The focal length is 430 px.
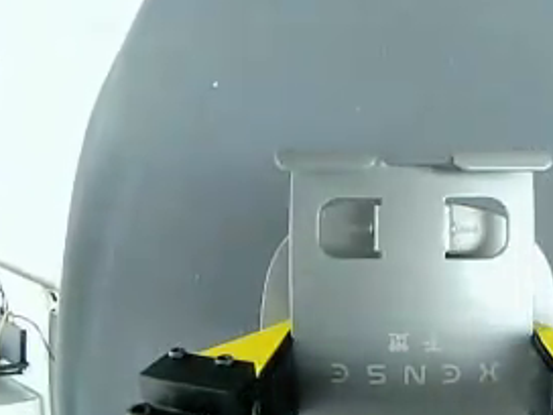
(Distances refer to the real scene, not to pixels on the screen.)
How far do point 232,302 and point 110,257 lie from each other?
9.7cm

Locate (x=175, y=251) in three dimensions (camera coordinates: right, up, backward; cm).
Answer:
(-6.5, -2.8, -26.9)

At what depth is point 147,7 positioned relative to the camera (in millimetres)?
323

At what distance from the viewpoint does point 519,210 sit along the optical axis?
88mm

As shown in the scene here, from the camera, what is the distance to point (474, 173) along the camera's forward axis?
90 millimetres

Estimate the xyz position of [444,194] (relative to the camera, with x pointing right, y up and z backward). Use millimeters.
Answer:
(38, 3, -92)

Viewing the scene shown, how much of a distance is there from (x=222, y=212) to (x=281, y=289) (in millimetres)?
148

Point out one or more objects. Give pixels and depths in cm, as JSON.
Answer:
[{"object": "metal phone stand", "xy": [413, 285], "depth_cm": 9.4}]

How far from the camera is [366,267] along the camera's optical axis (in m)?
0.10

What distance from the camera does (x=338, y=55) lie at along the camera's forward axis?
0.860 ft

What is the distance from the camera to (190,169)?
27.7 cm

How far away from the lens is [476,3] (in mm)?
242

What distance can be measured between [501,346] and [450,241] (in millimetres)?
29

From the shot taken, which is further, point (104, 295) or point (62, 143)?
point (62, 143)

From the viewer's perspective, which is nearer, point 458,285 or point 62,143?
point 458,285

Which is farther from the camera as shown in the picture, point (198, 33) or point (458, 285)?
point (198, 33)

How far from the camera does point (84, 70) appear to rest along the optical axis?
1.34 meters

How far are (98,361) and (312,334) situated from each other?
235 millimetres
